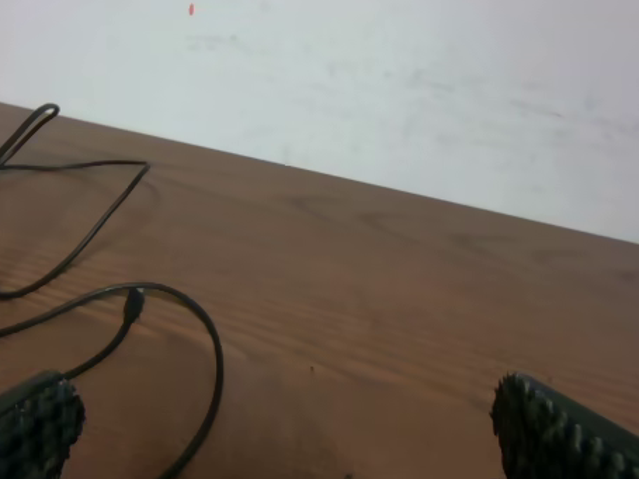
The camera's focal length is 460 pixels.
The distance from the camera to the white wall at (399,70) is 55.1 cm.
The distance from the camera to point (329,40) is 53.7 cm.
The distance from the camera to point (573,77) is 54.4 cm.
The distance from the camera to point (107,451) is 23.8 cm.
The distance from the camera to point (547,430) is 8.5 cm.
